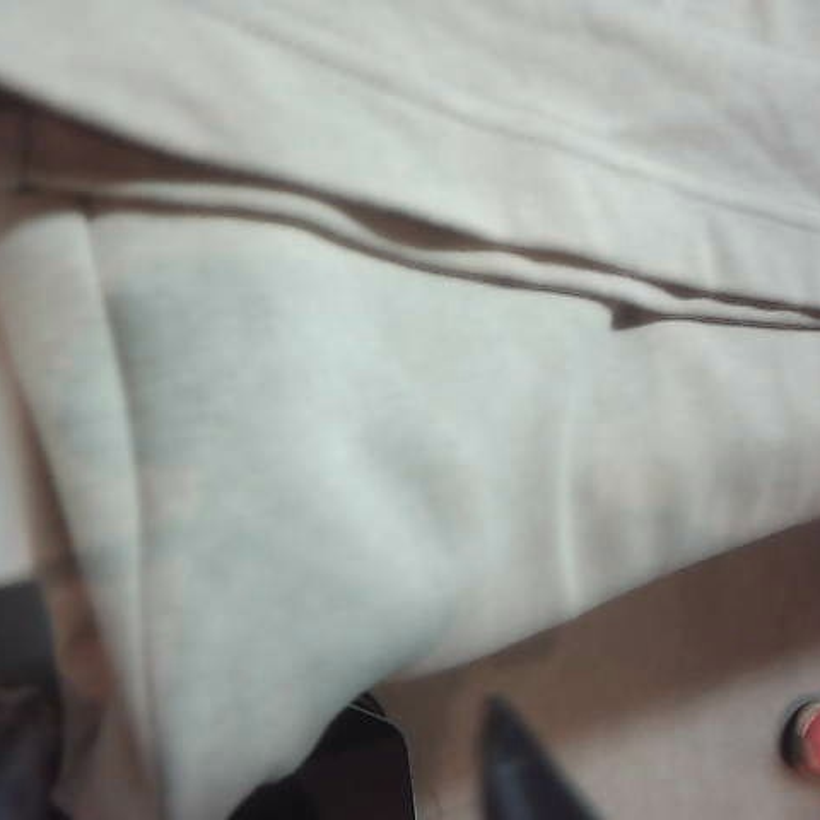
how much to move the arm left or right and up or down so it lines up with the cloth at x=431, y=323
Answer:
2.4 cm right / 3.3 cm up.
